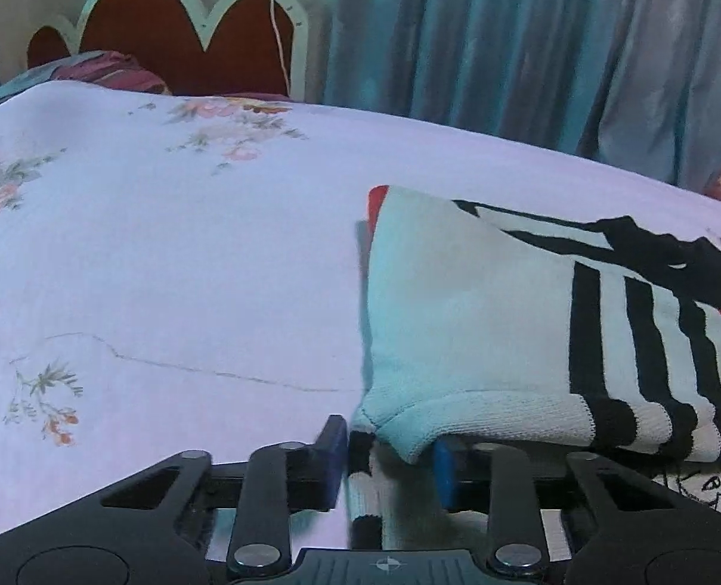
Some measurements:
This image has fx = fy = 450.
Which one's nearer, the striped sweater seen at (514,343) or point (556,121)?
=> The striped sweater seen at (514,343) is closer.
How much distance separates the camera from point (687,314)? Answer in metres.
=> 0.222 m from the camera.
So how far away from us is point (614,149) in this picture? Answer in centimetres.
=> That's 127.9 cm.
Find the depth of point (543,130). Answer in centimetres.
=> Roughly 138.8 cm.
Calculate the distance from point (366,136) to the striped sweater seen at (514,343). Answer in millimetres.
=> roughly 299 mm
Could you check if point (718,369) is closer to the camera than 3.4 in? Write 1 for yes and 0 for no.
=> 0
